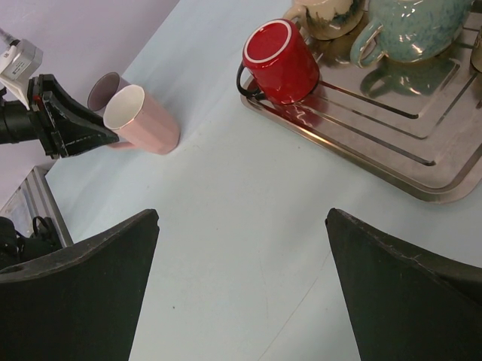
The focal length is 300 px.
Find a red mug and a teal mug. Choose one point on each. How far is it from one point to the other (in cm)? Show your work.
Red mug: at (280, 62), depth ≈ 37.7 cm
Teal mug: at (412, 30), depth ≈ 31.8 cm
Difference across the image ≈ 13.7 cm
Depth difference = 37.7 − 31.8 = 5.9 cm
Total distance = √(difference across the image² + depth difference²) = √(13.7² + 5.9²) = 14.9 cm
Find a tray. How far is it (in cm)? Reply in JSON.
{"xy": [405, 120], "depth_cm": 34.9}
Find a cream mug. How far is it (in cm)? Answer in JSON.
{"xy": [327, 19], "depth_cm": 40.2}
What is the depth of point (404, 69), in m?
0.375
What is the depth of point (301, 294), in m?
0.338
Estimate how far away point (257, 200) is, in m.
0.411
